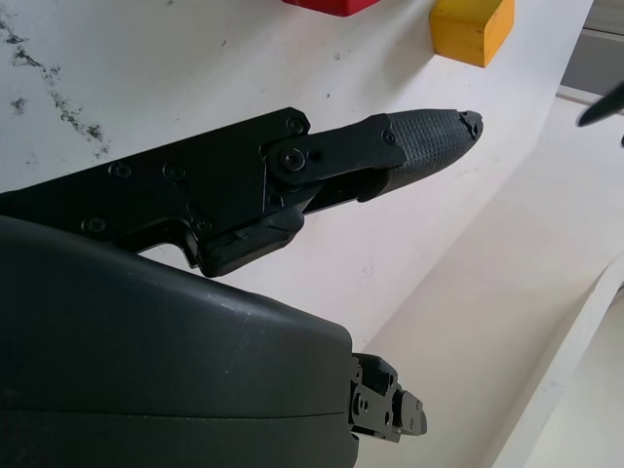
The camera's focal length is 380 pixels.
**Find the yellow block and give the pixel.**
x=473, y=29

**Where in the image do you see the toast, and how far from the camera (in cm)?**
I don't see the toast anywhere in the frame.

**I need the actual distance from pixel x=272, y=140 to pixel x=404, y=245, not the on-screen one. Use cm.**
45.8 cm or so.

